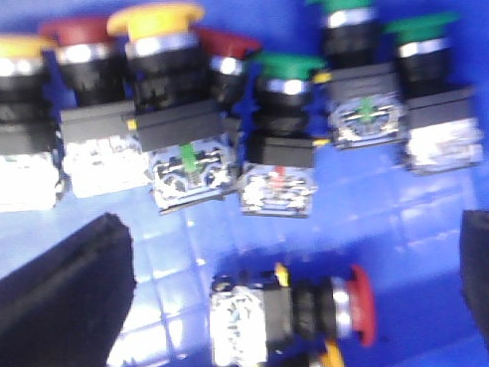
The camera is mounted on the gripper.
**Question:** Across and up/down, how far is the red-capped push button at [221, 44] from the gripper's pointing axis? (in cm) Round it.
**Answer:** Shift 3 cm left and 3 cm up.

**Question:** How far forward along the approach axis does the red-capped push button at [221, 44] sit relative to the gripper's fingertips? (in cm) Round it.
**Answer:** Still 12 cm.

